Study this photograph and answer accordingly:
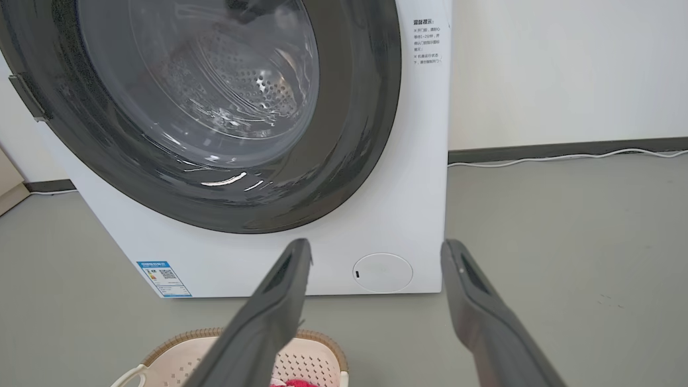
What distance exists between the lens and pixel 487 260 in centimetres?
58.8

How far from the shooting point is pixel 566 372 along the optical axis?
1.298ft

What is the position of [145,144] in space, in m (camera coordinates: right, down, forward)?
(-0.275, -0.067, 0.477)

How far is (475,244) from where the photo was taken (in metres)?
0.630

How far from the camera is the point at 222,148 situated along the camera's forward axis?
471 mm

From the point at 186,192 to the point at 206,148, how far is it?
71 mm

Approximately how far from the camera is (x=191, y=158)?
1.566 ft

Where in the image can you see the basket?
[172, 362]

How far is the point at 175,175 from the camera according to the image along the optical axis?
1.580ft

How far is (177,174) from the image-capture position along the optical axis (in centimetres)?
48.1

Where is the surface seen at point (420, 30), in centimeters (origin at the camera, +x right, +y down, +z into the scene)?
(7.7, -16.6, 33.9)

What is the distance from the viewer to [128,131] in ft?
1.545

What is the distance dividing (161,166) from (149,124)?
59 millimetres
